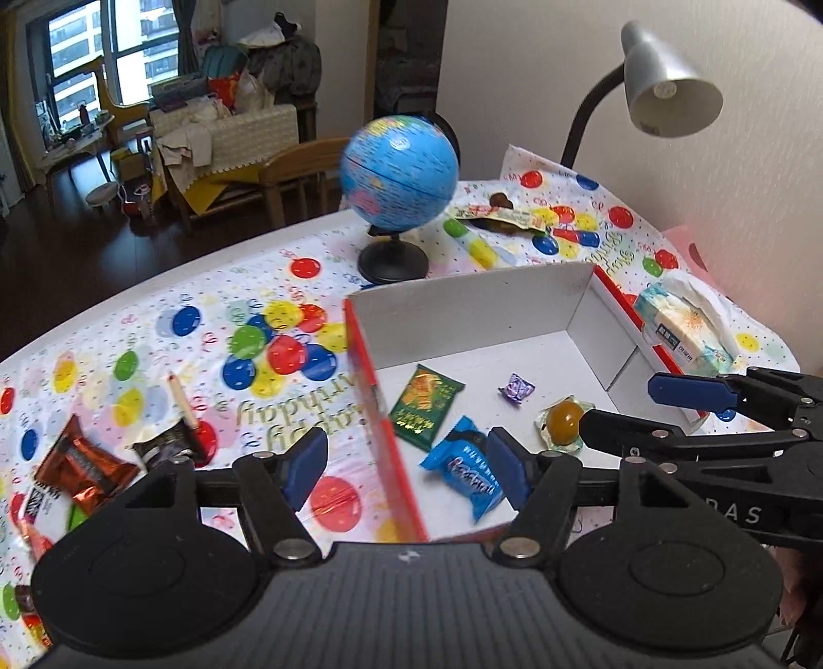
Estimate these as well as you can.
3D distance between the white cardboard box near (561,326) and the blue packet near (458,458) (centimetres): 24.8
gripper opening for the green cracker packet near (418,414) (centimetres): 4.7
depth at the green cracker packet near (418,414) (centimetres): 35.9
